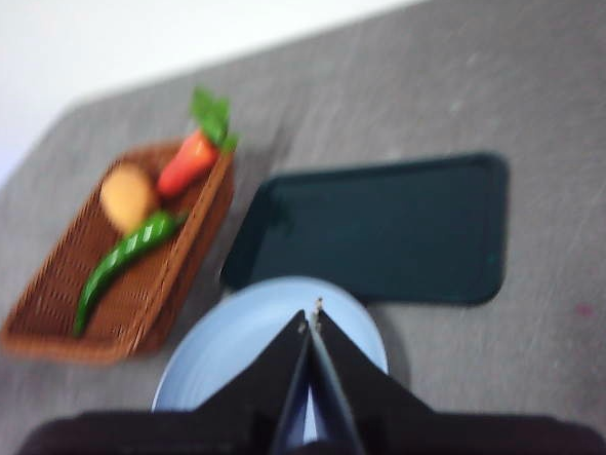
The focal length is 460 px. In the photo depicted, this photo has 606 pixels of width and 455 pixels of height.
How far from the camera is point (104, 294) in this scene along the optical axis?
53.1cm

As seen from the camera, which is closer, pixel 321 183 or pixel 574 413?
pixel 574 413

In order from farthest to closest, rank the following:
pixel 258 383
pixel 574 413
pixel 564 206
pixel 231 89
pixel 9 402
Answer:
pixel 231 89 → pixel 9 402 → pixel 564 206 → pixel 574 413 → pixel 258 383

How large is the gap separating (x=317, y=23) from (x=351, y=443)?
757 millimetres

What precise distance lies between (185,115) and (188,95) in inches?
2.53

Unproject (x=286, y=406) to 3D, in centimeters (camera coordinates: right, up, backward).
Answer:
(-0.3, -3.2, -8.4)

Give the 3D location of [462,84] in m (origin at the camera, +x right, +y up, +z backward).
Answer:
(0.178, 0.159, -0.516)

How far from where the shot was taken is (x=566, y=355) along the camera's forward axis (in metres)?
0.303

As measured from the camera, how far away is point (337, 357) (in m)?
0.099

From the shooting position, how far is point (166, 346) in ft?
1.497

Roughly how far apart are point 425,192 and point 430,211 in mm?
24

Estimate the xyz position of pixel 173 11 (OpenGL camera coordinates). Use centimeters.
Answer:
(-21.5, 35.9, -78.2)

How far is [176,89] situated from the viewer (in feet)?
2.720

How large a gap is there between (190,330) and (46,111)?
0.794 metres

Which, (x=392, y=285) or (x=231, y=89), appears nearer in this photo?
(x=392, y=285)

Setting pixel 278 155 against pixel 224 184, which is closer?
pixel 224 184

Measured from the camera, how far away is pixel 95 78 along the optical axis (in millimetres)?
929

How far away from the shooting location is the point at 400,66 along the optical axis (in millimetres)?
588

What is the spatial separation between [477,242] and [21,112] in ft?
3.265

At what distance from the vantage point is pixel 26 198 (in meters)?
0.798

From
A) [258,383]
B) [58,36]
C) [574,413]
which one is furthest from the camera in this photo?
[58,36]

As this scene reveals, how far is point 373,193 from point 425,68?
0.203 metres

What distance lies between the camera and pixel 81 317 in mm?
510
